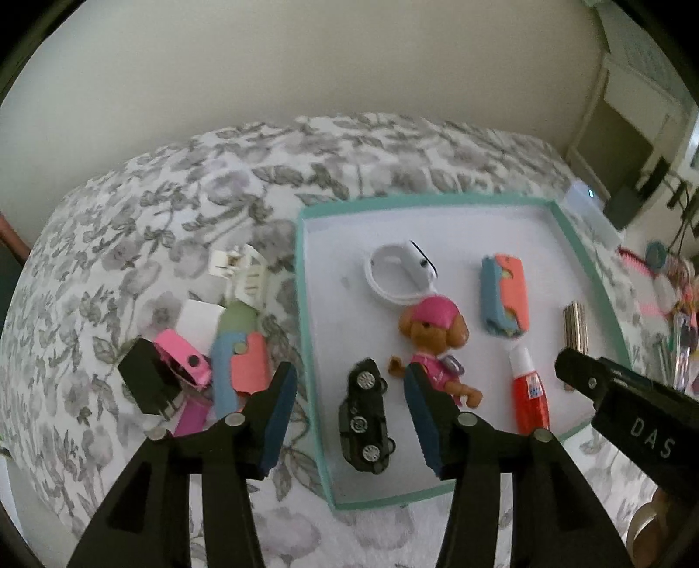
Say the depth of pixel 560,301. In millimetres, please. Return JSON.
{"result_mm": 209}
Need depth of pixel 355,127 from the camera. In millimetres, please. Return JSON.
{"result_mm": 348}
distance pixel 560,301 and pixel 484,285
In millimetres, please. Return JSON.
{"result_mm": 99}
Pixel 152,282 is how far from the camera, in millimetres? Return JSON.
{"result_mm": 237}
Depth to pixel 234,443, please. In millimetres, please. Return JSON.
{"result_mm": 67}
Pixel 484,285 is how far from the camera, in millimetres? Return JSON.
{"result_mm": 207}
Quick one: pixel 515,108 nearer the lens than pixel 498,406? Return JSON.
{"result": false}
